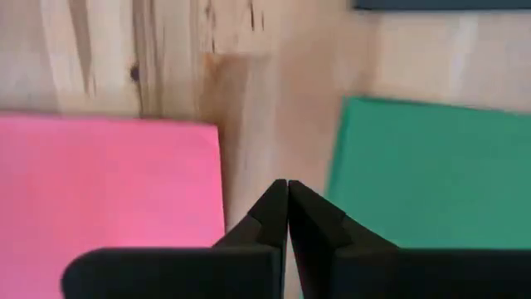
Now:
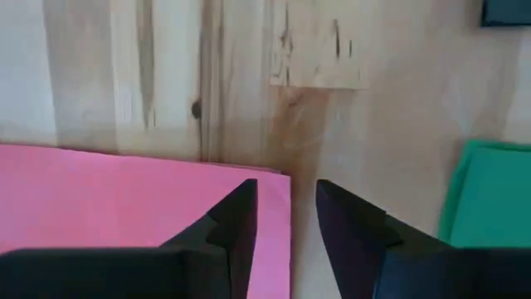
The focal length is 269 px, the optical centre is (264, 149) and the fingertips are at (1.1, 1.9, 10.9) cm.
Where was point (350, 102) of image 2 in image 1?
[264, 66]
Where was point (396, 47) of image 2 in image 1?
[296, 23]
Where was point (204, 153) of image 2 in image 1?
[144, 111]
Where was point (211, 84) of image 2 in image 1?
[146, 50]
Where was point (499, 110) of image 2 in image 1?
[368, 73]
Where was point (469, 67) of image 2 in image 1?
[347, 40]
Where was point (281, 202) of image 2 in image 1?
[212, 150]
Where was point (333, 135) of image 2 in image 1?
[252, 93]
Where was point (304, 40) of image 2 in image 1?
[224, 12]
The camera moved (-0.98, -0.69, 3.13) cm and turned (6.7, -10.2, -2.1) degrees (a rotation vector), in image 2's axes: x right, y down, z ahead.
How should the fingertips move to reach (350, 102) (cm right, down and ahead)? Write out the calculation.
Match in image 1: (264, 66)
Lens distortion: small
Without the rotation = (264, 66) rotated by (-6.7, 10.2, 2.1) degrees = (314, 99)
Disparity in x = 314 - 350 = -36 px
Pixels from centre = 314 - 264 = 50 px
Depth = (focal length * move right - pixels from centre * move ahead) / disparity = (269 * (-0.98) - 50 * 3.13) / (-36) = (-263.62 - 156.5) / (-36) = -420.12 / (-36) = 11.7 cm
Right of the camera = (x - centre x) * depth / focal length = (350 - 264) * 11.7 / 269 = 3.7 cm
Down from the camera = (y - centre y) * depth / focal length = (102 - 149) * 11.7 / 269 = -2.0 cm
Offset = (right, down, depth) - fingertips = (3.7, -2.0, 11.7) - (1.1, 1.9, 10.9) = (2.6, -3.9, 0.8) cm
Is that point where the fingertips would close? no
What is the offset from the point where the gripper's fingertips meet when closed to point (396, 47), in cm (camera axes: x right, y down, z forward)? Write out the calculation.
Match in image 1: (296, 23)
Lens distortion: small
Without the rotation = (296, 23) rotated by (-6.7, 10.2, 2.1) degrees = (348, 58)
Disparity in x = 348 - 396 = -48 px
Pixels from centre = 348 - 264 = 84 px
Depth = (focal length * move right - pixels from centre * move ahead) / disparity = (269 * (-0.98) - 84 * 3.13) / (-48) = (-263.62 - 262.92) / (-48) = -526.54 / (-48) = 11.0 cm
Right of the camera = (x - centre x) * depth / focal length = (396 - 264) * 11.0 / 269 = 5.4 cm
Down from the camera = (y - centre y) * depth / focal length = (47 - 149) * 11.0 / 269 = -4.2 cm
Offset = (right, down, depth) - fingertips = (5.4, -4.2, 11.0) - (1.1, 1.9, 10.9) = (4.3, -6.1, 0.1) cm
Is that point where the fingertips would close? no
